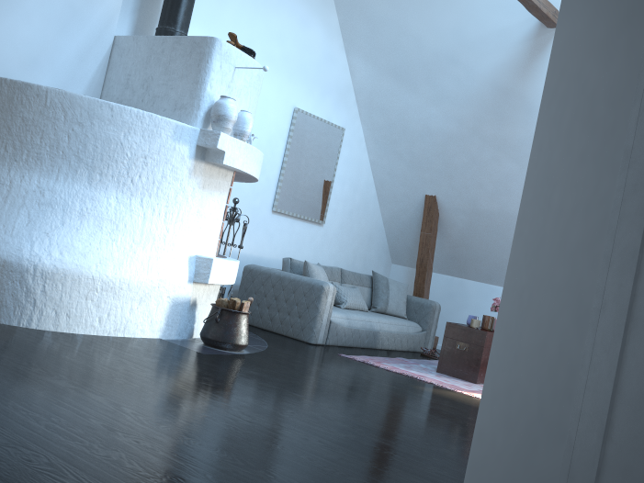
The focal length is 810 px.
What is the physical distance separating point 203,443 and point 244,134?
3414 millimetres

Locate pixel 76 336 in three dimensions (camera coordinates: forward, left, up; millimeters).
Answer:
(5257, 1591, -616)

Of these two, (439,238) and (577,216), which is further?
(439,238)

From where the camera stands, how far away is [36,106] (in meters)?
5.52

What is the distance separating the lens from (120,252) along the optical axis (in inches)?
221

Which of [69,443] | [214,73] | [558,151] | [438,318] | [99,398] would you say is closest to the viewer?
[558,151]

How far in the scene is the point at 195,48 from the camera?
620cm

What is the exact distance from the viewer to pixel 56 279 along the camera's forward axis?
5231 millimetres

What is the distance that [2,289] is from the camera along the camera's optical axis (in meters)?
5.09

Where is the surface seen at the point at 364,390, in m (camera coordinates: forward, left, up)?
(5.72, -0.29, -1.03)

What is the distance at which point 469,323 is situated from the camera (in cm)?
800

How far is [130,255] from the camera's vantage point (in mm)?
5671

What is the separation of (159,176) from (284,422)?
2473 mm

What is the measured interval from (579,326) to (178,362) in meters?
3.39

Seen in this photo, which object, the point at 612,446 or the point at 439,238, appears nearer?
the point at 612,446

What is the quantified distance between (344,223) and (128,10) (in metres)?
4.10

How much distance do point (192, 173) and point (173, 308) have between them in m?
1.02

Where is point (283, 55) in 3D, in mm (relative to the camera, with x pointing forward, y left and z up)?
(8776, 420, 2025)

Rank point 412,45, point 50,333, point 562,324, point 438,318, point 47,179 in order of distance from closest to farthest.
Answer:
point 562,324, point 50,333, point 47,179, point 412,45, point 438,318

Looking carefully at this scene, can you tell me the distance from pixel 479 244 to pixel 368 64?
2572 mm

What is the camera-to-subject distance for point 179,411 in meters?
3.81

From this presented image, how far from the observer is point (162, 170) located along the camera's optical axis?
5.89 metres

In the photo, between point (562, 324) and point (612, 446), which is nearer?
point (612, 446)
